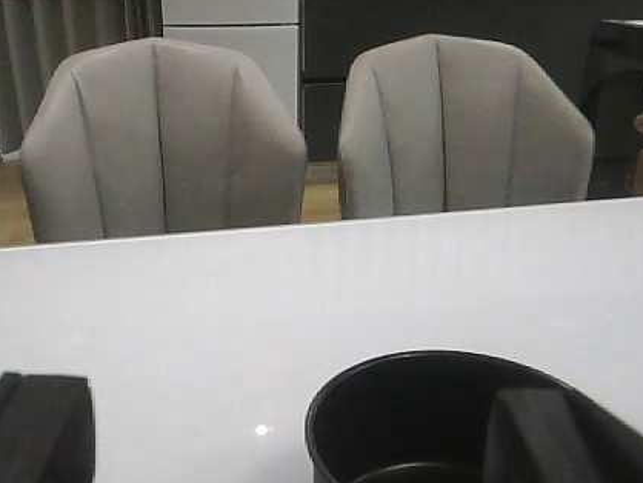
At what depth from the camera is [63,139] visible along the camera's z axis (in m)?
1.24

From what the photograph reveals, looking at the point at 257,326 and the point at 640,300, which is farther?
the point at 640,300

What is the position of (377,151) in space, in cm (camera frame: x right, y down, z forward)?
(10.0, -16.0, 135.0)

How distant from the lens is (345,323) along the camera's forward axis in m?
0.71

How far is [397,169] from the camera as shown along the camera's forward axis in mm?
1405

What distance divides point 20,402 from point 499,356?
60.8 centimetres

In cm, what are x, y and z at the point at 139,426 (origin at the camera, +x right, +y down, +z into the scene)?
(-13.6, 13.8, 55.6)

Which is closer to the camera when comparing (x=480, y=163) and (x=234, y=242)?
(x=234, y=242)

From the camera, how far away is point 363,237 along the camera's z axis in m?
0.92

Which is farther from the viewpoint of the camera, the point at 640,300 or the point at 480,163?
the point at 480,163

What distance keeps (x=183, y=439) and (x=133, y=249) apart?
14.91 inches

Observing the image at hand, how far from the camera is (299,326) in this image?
0.71 metres

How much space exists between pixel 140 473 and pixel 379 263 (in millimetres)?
409

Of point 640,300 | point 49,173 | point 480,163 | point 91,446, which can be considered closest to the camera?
point 91,446

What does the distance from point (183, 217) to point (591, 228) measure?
0.73m

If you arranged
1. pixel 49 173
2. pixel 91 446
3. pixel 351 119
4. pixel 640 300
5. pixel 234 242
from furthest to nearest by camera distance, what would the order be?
pixel 351 119 > pixel 49 173 > pixel 234 242 > pixel 640 300 > pixel 91 446

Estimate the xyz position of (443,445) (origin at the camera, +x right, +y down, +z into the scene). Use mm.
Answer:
(81, 135, 502)

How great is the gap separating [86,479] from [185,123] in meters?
1.29

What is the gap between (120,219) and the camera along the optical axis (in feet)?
4.42

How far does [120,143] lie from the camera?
131.8 centimetres

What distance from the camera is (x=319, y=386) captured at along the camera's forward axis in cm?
61.0

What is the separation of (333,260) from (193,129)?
0.59 metres

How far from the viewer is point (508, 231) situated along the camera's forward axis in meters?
0.95
